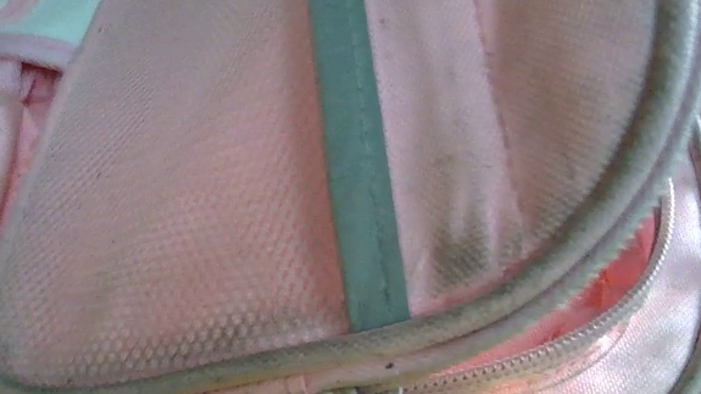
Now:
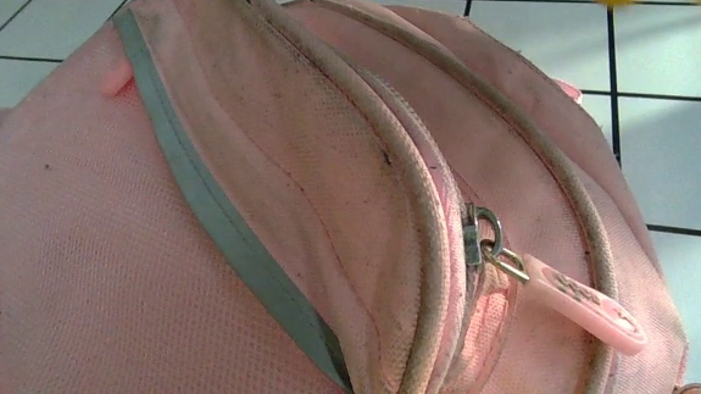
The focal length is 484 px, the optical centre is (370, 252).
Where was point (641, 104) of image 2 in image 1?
out of view
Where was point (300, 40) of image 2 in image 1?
out of view
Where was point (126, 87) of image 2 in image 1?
out of view
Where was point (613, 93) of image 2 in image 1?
out of view
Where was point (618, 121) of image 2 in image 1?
out of view
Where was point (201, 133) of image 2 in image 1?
out of view
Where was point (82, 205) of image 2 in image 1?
out of view
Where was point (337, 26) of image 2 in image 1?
out of view
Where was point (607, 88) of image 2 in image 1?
out of view
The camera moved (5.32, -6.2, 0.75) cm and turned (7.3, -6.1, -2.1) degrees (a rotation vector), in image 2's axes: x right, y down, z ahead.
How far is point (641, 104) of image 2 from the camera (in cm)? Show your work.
Same point in image 1: out of view, so can't triangulate
Estimated depth ≈ 28.8 cm
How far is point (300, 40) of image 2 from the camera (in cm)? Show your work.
Same point in image 1: out of view, so can't triangulate
Estimated depth ≈ 10.8 cm
